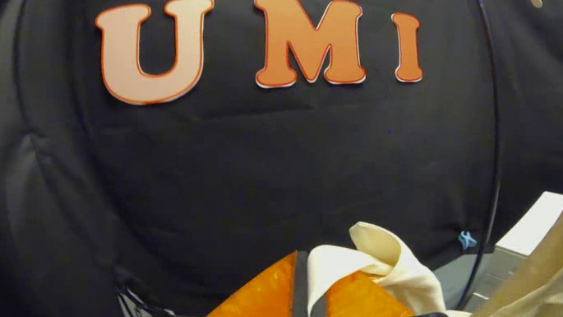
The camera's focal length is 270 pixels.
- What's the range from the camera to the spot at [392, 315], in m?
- approx. 0.079 m
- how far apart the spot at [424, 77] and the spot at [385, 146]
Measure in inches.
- approx. 10.4 in
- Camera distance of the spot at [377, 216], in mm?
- approx. 807 mm
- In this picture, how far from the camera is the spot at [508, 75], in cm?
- approx. 60.7 cm
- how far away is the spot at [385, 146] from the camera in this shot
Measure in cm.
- approx. 71.0 cm
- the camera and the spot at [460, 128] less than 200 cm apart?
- yes
